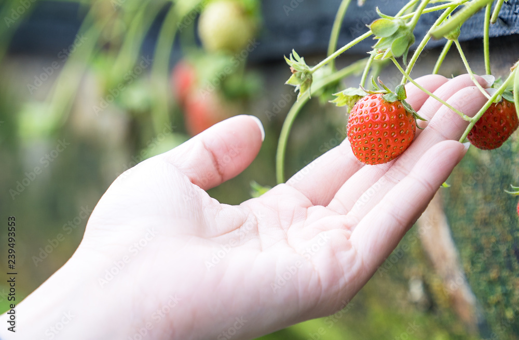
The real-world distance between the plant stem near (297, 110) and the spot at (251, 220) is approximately 5.4 centimeters.
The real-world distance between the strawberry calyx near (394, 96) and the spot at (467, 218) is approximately 10.3 centimeters.
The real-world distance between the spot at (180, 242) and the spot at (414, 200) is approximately 7.8 centimeters.
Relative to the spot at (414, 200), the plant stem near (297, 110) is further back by 5.7 centimeters.
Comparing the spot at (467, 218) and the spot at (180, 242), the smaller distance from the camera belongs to the spot at (180, 242).
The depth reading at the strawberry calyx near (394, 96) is 18.2 centimeters.
